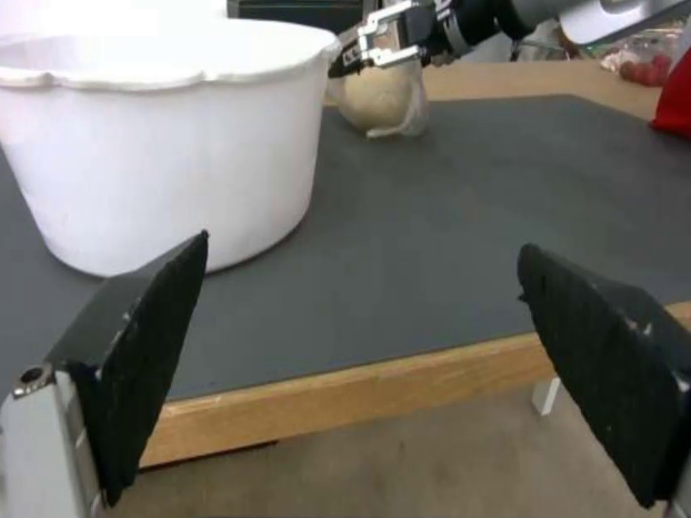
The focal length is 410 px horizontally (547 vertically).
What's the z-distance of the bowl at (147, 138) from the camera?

approx. 20.3 cm

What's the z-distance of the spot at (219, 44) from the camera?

approx. 36.7 cm

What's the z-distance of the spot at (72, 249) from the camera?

approx. 24.2 cm

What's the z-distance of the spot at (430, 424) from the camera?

approx. 130.2 cm

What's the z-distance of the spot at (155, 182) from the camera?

approx. 21.5 cm

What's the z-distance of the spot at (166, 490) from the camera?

approx. 110.5 cm

